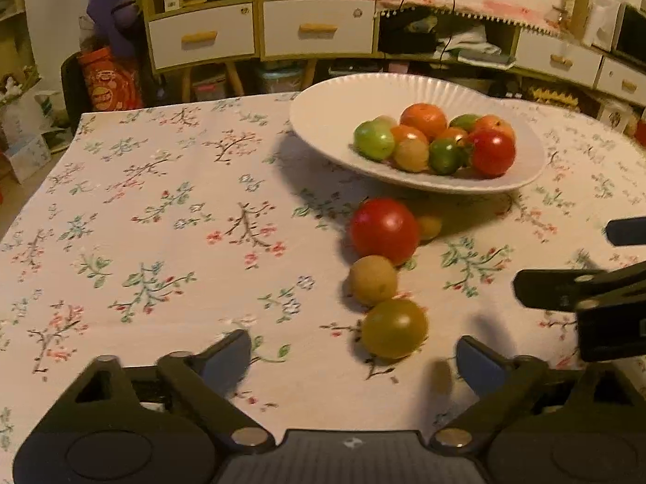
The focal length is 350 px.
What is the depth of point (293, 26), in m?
0.904
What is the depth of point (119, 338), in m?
0.156
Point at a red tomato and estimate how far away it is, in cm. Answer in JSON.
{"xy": [493, 152], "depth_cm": 21.0}
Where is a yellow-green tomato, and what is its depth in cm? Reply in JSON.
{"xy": [394, 328], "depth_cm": 14.7}
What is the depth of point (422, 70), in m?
1.094
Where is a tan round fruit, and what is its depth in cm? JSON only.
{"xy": [372, 279], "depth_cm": 17.0}
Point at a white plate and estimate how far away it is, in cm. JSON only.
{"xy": [326, 121], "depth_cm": 26.9}
